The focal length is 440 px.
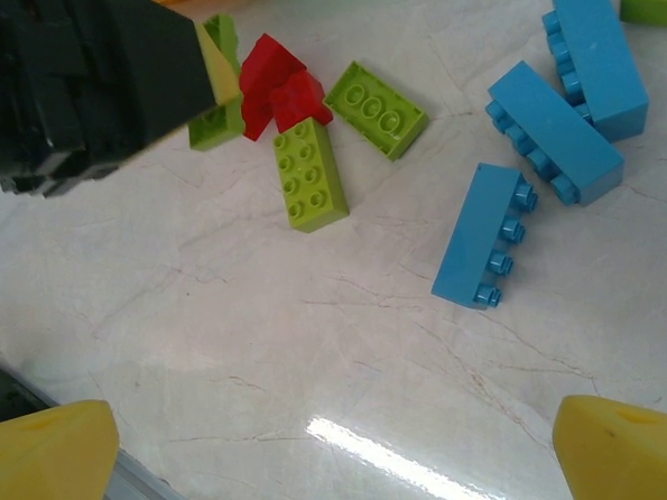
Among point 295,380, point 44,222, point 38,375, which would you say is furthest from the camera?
point 44,222

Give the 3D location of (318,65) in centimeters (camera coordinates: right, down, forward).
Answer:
(-1.0, -12.5, 29.9)

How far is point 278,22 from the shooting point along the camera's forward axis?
1.071 ft

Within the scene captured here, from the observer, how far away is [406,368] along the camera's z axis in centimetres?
23.5

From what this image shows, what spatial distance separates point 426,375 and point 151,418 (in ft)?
0.734

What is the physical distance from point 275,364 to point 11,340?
0.363 m

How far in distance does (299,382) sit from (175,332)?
0.120m

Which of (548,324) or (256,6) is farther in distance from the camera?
(256,6)

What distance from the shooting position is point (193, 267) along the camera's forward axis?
333mm

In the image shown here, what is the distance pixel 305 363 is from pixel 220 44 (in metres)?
0.180

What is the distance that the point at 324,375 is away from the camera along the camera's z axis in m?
0.260

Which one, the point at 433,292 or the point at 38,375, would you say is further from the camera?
the point at 38,375

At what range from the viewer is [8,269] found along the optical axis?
495 mm

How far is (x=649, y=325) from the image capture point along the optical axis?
183 millimetres

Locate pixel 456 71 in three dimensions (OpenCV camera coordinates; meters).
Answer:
(0.069, -0.100, 0.246)

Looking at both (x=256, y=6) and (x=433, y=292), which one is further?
(x=256, y=6)

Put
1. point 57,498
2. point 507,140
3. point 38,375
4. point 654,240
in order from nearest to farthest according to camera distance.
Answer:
1. point 57,498
2. point 654,240
3. point 507,140
4. point 38,375

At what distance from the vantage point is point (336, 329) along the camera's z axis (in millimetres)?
260

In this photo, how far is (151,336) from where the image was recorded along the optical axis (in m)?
0.346

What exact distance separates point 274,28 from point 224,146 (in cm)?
9.5

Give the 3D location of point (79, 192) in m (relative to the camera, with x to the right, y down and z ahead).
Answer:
(-0.257, -0.058, 0.439)

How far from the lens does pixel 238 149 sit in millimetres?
328

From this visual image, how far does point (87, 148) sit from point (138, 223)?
0.800 ft
